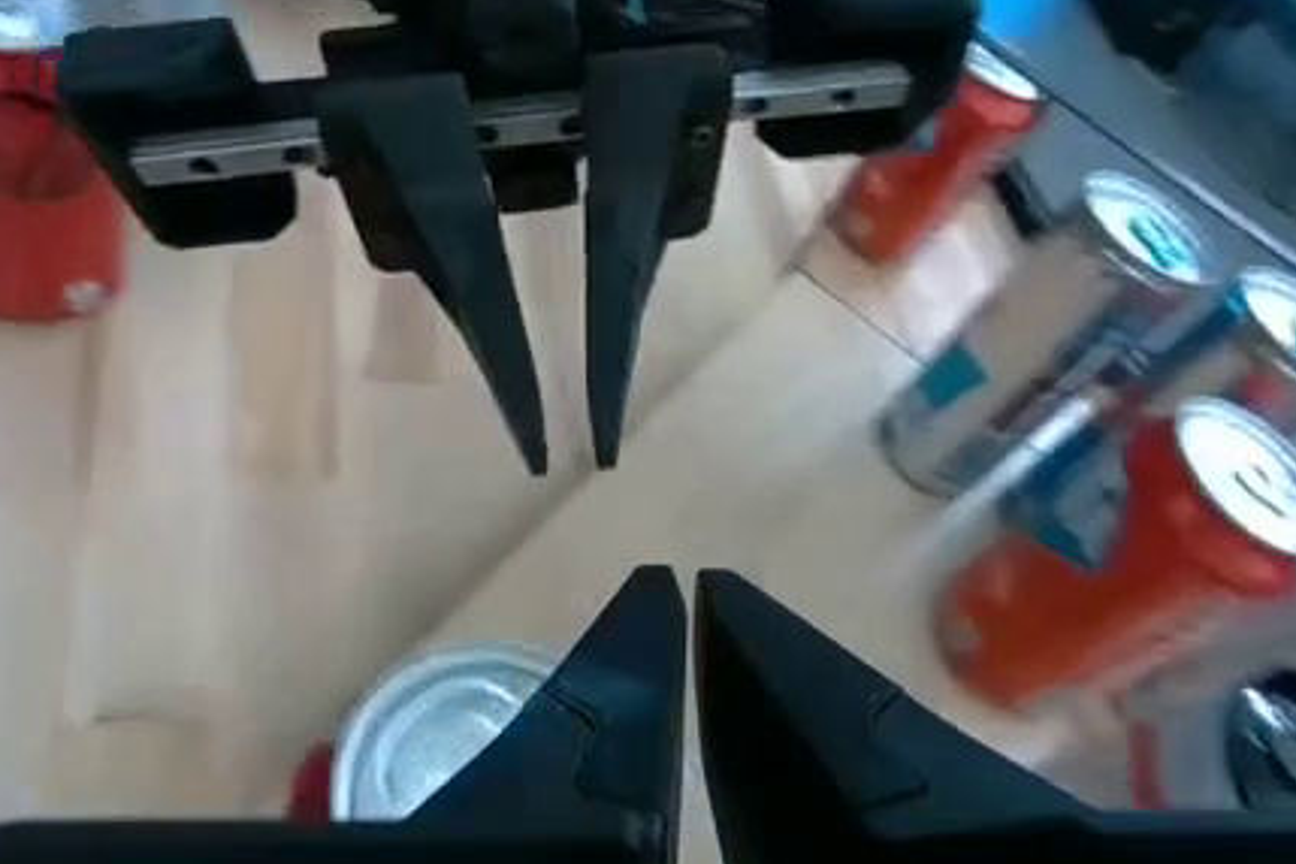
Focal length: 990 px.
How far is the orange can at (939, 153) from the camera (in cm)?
51.6
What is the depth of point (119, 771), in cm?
29.6
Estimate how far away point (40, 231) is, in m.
0.332
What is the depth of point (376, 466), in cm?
39.0
